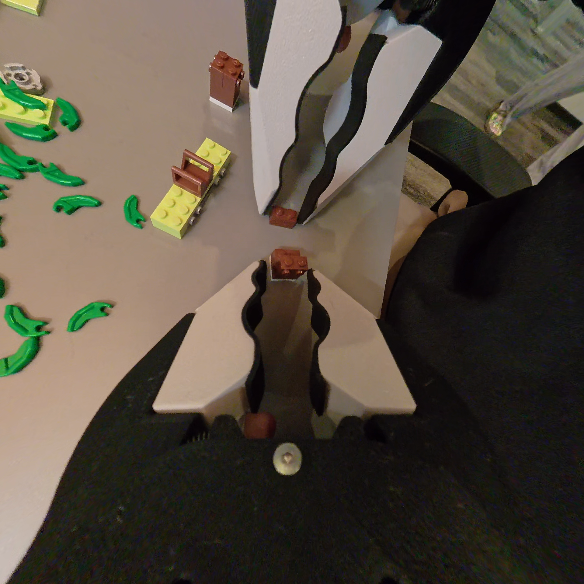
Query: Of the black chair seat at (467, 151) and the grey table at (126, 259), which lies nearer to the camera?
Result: the grey table
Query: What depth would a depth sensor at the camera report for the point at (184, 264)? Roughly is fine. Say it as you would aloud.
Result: fourteen centimetres
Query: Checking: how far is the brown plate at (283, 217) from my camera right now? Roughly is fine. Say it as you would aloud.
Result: sixteen centimetres
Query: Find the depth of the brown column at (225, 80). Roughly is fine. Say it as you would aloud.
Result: fifteen centimetres
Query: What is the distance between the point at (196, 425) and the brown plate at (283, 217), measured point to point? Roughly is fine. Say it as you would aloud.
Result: thirteen centimetres
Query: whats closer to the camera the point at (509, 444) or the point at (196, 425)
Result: the point at (196, 425)
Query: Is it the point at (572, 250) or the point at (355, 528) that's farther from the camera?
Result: the point at (572, 250)
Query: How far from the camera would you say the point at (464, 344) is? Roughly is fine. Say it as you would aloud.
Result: fourteen centimetres
